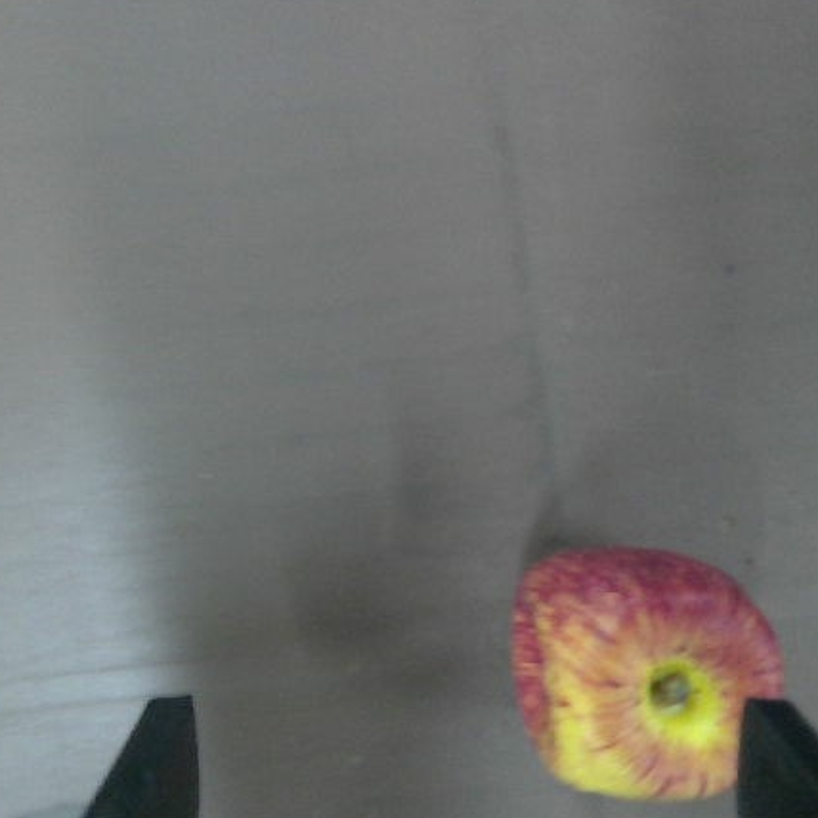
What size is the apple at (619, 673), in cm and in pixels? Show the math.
Actual span ≈ 5.5 cm
Edge pixels: (515, 673), (782, 673)
Span in pixels = 782 - 515 = 267 px
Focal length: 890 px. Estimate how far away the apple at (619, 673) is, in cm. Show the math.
Depth = focal length × actual span / span in pixels = 890 × 5.5 / 267 = 18.3 cm
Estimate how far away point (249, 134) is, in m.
0.24
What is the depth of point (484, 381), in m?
0.24
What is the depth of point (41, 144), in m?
0.24
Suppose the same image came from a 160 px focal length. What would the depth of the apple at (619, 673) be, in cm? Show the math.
Depth = focal length × actual span / span in pixels = 160 × 5.5 / 267 = 3.3 cm
